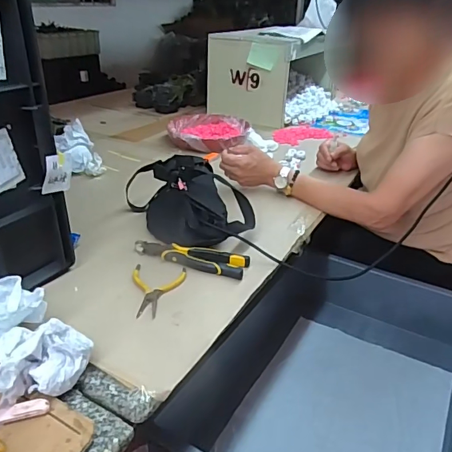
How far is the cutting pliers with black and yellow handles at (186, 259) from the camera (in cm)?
73.6
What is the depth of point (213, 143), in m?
1.309
